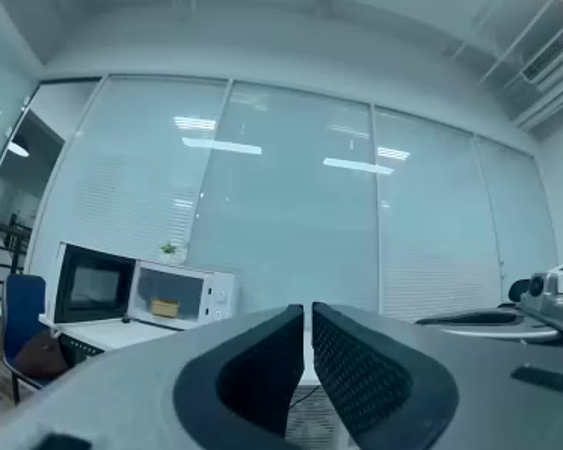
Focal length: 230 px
(1) Depth of the point at column 203, row 272 from the viewer in metres?
Solution: 0.88
(2) Tell me the distance from the viewpoint to the small yellow container at column 165, row 308. In metres, please.
Solution: 0.81
(3) How much farther from the viewer is the point at column 249, row 29 than the point at column 298, row 157 in metres?
Solution: 0.22
(4) Estimate depth: the point at column 184, row 21. In metres, please.
Solution: 1.53
(5) Tell me the distance from the camera to the point at column 329, row 61. In metres, please.
Solution: 1.54
(6) Measure the straight-line distance from the small yellow container at column 165, row 308 to the point at column 203, row 272. In metres, please.
Solution: 0.20
(7) Please tell me the depth of the point at column 441, row 9 as seen from the camera. In metres, please.
Solution: 1.19
(8) What depth does the camera see the point at column 175, row 127 at in metres?
Solution: 1.33
